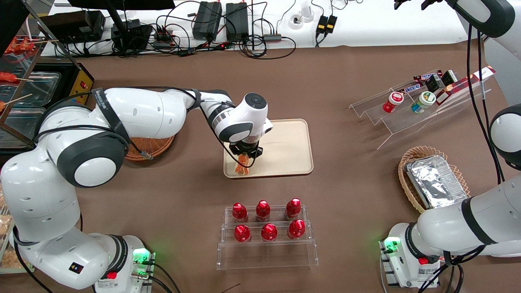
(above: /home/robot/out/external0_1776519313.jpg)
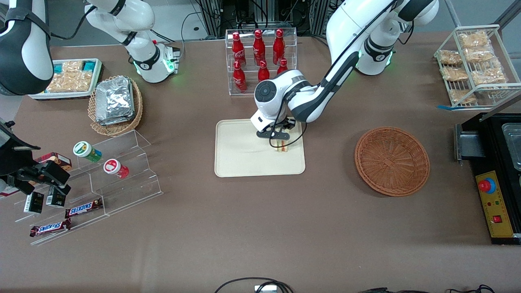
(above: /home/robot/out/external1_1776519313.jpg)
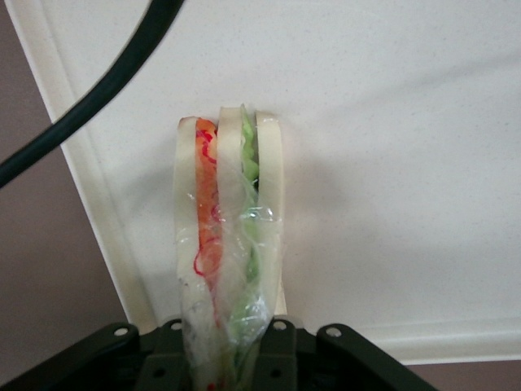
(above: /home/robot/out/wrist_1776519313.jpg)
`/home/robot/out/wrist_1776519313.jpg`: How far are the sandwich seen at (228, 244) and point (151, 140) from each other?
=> Close to 9.3 cm.
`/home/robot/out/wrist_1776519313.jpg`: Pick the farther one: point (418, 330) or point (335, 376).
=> Probably point (418, 330).
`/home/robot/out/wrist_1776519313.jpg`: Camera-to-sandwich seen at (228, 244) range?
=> Somewhere near 11.7 cm.
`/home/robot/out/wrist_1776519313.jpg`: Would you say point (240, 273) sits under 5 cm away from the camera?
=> No.
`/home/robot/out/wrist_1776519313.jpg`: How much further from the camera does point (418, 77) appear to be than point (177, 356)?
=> 5.6 cm more distance.
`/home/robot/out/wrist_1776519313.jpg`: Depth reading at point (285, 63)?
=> Approximately 15.6 cm.
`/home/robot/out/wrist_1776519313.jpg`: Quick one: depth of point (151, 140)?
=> That's 17.8 cm.
